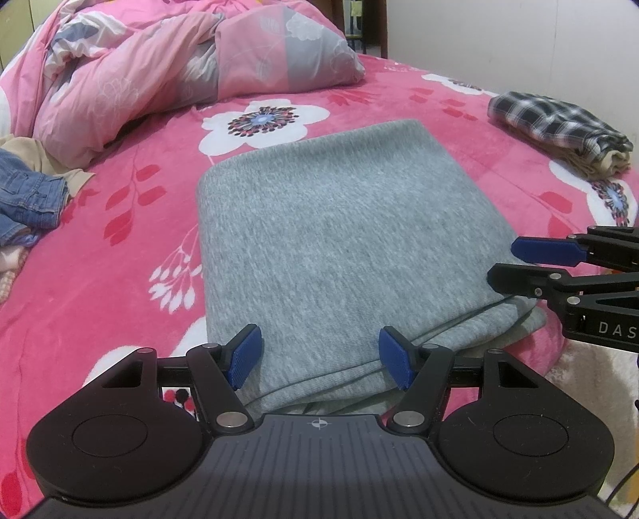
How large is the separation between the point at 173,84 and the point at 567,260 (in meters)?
0.75

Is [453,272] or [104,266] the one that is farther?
[104,266]

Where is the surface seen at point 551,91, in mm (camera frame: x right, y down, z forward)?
(1048, -782, 881)

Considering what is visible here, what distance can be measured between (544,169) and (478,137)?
0.403 ft

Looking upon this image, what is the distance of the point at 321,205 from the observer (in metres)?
0.22

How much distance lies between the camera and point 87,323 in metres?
0.22

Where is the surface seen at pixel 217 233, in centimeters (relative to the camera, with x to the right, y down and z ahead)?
(-7.4, -2.2, 20.8)

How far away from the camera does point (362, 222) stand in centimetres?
20.2

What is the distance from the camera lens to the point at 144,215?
1.107ft

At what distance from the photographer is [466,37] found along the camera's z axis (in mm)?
1119

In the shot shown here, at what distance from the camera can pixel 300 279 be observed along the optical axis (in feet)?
0.59

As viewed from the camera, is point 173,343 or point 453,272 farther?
point 173,343

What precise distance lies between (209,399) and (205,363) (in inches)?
0.89

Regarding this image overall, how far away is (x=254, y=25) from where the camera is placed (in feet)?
1.65

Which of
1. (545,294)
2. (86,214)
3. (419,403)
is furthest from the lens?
(86,214)

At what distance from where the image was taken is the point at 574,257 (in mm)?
147

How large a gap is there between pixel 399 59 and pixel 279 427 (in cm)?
219.8

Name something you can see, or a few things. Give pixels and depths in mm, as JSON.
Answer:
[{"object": "folded plaid garment", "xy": [559, 128], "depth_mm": 324}, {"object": "grey garment", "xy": [340, 240], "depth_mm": 197}, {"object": "pink floral bedspread", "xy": [100, 288], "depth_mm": 252}]
